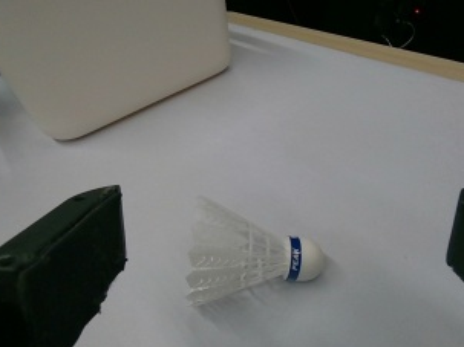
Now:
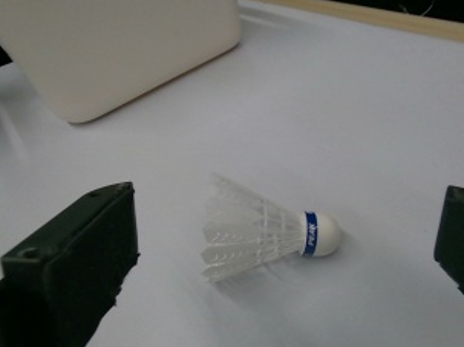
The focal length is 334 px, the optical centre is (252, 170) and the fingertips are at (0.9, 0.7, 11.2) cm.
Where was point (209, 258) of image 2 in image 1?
[193, 282]
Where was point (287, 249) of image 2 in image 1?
[270, 274]
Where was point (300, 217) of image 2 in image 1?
[285, 242]
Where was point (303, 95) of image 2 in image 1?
[290, 120]
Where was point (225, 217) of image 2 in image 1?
[211, 241]
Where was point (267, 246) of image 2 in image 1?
[251, 271]
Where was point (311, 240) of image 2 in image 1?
[295, 265]
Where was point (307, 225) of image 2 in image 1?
[291, 250]
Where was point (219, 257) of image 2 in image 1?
[204, 281]
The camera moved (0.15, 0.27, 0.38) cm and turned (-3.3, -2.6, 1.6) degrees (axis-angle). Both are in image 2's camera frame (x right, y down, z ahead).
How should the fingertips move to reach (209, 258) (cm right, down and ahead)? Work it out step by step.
Match in image 1: (193, 282)
Lens distortion: small
Without the rotation = (193, 282) rotated by (3.3, 2.6, -1.6) degrees = (212, 262)
Shift in y = 262 − 258 = 4 px, too small to triangulate
Depth ≈ 17.1 cm
Right of the camera = (x − centre x) × depth / focal length = (209 − 252) × 17.1 / 334 = -2.2 cm
Down from the camera = (y − centre y) × depth / focal length = (258 − 170) × 17.1 / 334 = 4.5 cm
Offset = (right, down, depth) − fingertips = (-2.2, 4.5, 17.1) − (0.9, 0.7, 11.2) = (-3.1, 3.8, 5.9) cm
Between the fingers? no
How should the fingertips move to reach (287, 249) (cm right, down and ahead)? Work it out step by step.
Match in image 1: (270, 274)
Lens distortion: small
Without the rotation = (270, 274) rotated by (3.3, 2.6, -1.6) degrees = (287, 253)
Shift in y = 253 − 249 = 4 px, too small to triangulate
Depth ≈ 19.3 cm
Right of the camera = (x − centre x) × depth / focal length = (287 − 252) × 19.3 / 334 = 2.0 cm
Down from the camera = (y − centre y) × depth / focal length = (249 − 170) × 19.3 / 334 = 4.6 cm
Offset = (right, down, depth) − fingertips = (2.0, 4.6, 19.3) − (0.9, 0.7, 11.2) = (1.1, 3.9, 8.1) cm
Between the fingers? no
